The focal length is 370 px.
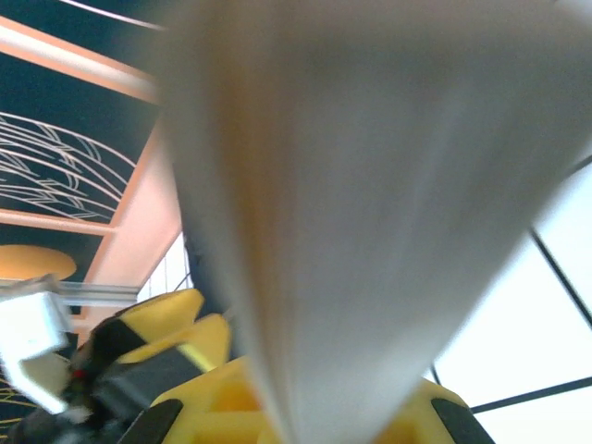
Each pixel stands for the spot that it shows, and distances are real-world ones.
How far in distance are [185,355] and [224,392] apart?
147 millimetres

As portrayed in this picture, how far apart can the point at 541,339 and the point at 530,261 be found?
44 millimetres

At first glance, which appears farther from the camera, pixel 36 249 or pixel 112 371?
pixel 36 249

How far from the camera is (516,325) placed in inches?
8.43

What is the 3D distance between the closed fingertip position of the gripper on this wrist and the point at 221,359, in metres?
0.136

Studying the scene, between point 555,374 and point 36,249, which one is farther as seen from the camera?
point 36,249

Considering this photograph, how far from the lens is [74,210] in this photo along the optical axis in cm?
64.2

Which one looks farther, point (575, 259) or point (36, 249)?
point (36, 249)

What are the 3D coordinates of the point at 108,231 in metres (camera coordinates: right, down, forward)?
(-0.366, 0.011, 0.711)

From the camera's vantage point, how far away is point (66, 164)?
1.807ft

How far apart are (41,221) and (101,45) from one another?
1.254 ft

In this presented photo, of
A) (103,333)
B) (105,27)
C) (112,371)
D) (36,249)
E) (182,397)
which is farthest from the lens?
(36,249)

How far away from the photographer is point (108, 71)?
0.444 metres

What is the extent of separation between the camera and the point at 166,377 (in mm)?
197

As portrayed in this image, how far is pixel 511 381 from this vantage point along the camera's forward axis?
0.693ft

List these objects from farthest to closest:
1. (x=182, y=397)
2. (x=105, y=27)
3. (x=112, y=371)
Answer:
1. (x=105, y=27)
2. (x=112, y=371)
3. (x=182, y=397)

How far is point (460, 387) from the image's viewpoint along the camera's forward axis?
234mm

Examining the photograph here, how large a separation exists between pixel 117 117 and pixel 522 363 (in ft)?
1.732

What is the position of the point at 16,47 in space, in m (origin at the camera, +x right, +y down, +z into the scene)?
(-0.309, -0.197, 0.400)

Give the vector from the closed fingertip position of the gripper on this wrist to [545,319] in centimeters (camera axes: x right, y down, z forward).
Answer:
(13.8, 1.8, 11.0)

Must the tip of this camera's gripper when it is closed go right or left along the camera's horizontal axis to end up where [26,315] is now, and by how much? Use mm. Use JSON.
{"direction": "left", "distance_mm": 154}

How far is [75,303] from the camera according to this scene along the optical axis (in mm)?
844

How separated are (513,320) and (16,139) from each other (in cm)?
61.1

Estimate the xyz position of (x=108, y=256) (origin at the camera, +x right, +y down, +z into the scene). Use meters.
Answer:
(-0.402, 0.066, 0.781)

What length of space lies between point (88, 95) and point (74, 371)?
1.234 feet

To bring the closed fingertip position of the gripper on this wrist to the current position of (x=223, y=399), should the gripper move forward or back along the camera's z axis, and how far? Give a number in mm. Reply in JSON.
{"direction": "back", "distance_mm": 25}

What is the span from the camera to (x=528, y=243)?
0.707 feet
